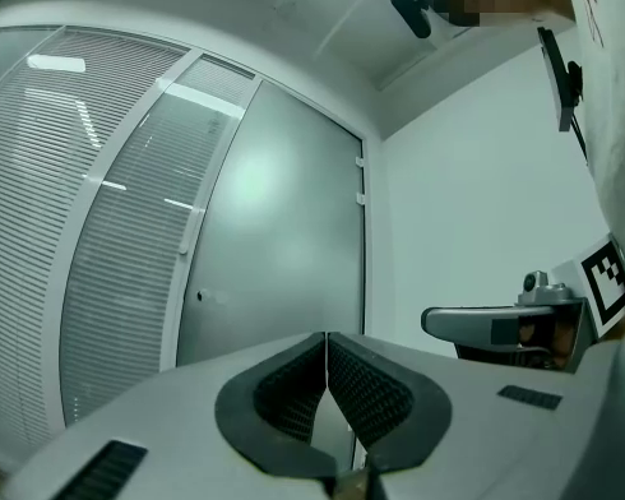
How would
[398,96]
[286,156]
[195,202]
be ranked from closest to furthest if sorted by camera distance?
[195,202] < [286,156] < [398,96]

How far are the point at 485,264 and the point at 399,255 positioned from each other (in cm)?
51.3

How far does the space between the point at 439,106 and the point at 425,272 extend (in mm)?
1229

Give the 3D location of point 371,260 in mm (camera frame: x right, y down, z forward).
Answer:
(340, 64, 1072)

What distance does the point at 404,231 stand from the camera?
1165mm

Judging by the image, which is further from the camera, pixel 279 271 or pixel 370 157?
pixel 370 157

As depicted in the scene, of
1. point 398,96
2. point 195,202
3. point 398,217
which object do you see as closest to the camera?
point 195,202

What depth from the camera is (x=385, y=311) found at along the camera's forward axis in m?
1.055

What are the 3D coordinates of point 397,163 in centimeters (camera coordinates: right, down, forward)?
(65.0, -66.4, 131.8)

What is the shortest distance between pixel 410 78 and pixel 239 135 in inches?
85.24

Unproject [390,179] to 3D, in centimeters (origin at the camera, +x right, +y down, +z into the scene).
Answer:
(59.7, -54.1, 134.3)

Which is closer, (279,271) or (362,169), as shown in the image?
(279,271)

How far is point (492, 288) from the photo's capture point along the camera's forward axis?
0.678 m

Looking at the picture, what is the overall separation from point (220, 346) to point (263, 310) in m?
0.204

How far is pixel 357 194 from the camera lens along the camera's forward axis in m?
1.171

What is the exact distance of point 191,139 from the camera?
67.9cm

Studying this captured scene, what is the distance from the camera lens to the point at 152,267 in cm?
54.3

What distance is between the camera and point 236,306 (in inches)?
26.51

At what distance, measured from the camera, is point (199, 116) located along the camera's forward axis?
0.707 meters

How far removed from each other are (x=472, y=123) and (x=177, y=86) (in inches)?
65.90

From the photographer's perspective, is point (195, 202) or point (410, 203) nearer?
point (195, 202)

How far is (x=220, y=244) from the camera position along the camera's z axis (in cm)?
68.6

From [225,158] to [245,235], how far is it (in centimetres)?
35.2
